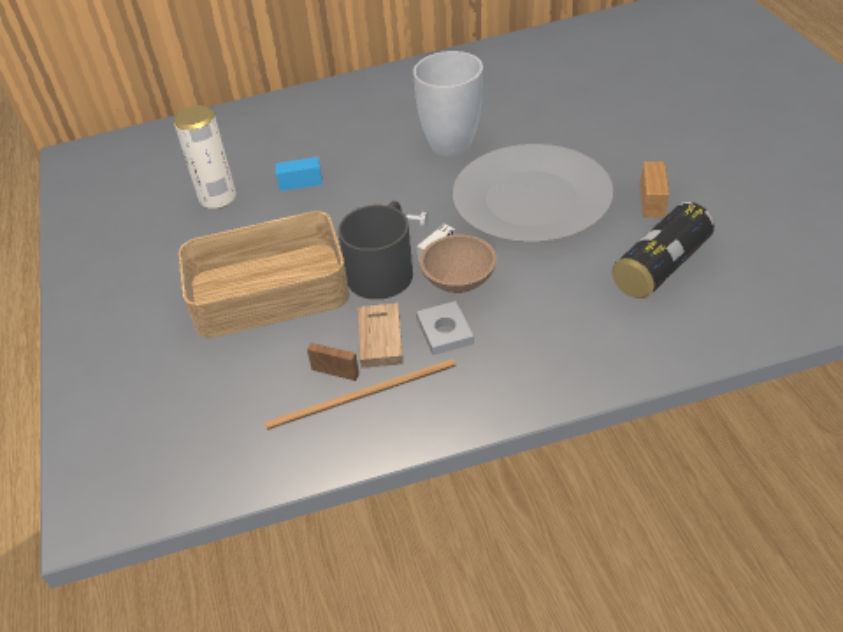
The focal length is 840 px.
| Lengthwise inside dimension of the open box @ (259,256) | 19 centimeters |
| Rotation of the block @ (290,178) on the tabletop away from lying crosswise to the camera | 8 deg |
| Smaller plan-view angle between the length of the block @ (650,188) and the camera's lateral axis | 84 deg |
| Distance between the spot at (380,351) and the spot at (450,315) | 10 centimeters |
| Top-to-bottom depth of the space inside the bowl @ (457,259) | 3 centimeters |
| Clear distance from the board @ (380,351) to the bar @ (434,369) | 2 centimeters |
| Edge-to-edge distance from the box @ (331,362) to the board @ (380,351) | 1 centimeter |
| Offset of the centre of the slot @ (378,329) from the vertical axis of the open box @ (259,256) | 17 centimeters |
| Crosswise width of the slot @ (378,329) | 2 centimeters |
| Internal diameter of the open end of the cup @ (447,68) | 8 centimeters |
